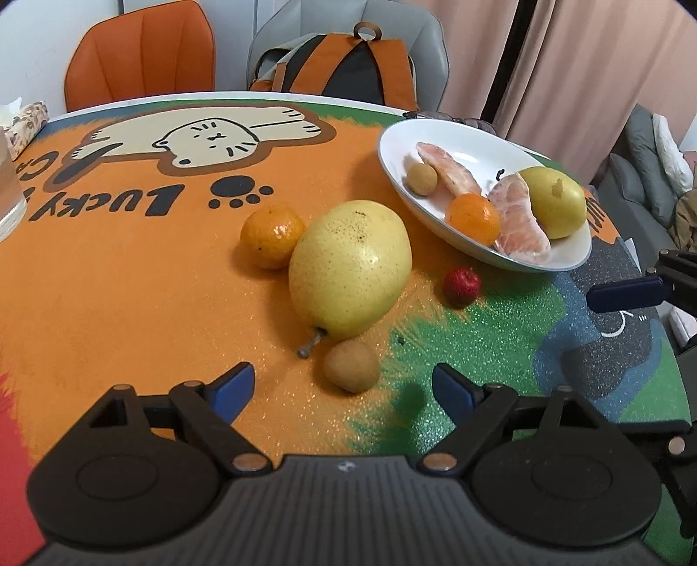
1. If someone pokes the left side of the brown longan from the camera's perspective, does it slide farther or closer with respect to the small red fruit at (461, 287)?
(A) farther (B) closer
B
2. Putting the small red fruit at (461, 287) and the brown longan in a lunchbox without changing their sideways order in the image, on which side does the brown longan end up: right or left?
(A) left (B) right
A
